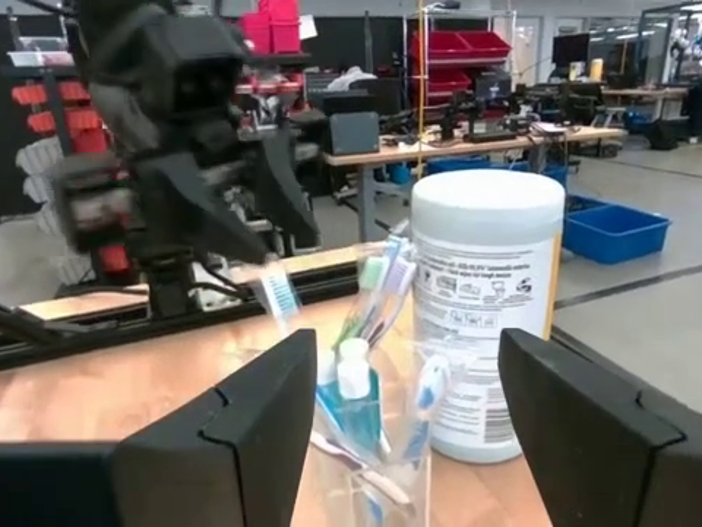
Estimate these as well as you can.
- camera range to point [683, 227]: 331.5 centimeters
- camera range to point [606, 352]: 197.1 centimeters
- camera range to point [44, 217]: 250.1 centimeters
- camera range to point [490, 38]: 474.2 centimeters
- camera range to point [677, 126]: 541.5 centimeters
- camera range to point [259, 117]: 208.3 centimeters
